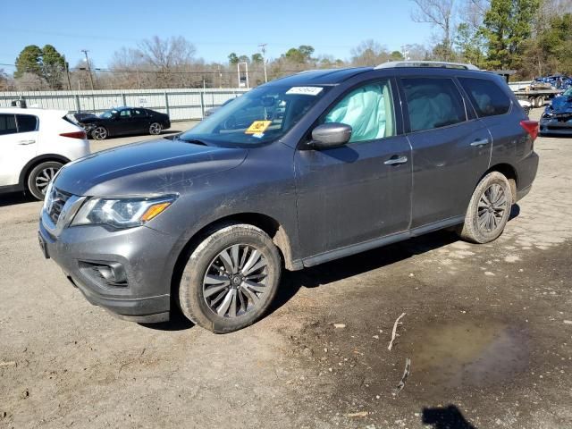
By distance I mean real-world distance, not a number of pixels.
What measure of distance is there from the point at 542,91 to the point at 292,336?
3026 centimetres

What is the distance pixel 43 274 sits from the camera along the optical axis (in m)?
4.63

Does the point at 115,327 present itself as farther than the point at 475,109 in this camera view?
No

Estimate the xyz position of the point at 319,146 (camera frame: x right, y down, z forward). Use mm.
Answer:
(250, -509, 3561)

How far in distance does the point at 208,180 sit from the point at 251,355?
120 cm

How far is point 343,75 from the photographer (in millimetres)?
4027

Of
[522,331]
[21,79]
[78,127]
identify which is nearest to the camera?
[522,331]

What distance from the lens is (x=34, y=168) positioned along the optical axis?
7.84 m

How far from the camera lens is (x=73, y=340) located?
11.1 ft

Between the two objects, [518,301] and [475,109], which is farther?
[475,109]

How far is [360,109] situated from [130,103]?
31.3 meters

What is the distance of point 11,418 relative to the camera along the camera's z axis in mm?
2600

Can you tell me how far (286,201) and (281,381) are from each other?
124 centimetres

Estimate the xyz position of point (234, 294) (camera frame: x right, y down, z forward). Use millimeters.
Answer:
(-365, 568, 3398)

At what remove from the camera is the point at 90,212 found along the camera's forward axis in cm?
305

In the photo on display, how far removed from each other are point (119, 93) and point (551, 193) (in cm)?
2974

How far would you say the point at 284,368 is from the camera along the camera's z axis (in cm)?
301

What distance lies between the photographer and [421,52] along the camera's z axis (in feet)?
180

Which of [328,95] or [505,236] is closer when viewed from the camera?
[328,95]

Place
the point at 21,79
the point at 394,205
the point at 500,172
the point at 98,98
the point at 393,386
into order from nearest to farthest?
the point at 393,386 < the point at 394,205 < the point at 500,172 < the point at 98,98 < the point at 21,79

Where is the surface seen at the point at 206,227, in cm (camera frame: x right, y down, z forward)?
(-54, 9, 325)

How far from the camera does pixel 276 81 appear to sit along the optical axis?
15.0ft

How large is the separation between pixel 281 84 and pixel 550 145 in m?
11.7
